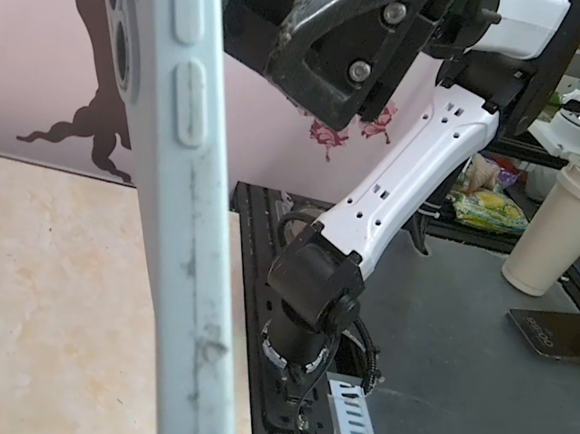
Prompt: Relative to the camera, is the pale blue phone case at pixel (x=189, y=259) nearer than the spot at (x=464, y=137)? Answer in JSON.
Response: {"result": true}

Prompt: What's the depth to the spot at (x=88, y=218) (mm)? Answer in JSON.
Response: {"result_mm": 669}

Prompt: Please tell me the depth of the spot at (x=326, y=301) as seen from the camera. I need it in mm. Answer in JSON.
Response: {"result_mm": 515}

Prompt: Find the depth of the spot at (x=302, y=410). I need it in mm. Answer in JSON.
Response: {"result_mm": 550}

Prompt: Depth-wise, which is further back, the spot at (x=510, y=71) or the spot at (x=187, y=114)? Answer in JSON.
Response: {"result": "spot at (x=510, y=71)"}

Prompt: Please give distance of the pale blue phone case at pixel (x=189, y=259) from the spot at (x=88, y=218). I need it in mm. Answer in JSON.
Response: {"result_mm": 659}

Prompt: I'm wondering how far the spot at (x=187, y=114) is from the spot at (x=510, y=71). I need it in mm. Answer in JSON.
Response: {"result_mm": 526}

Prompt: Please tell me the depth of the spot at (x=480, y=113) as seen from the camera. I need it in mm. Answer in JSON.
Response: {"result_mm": 540}

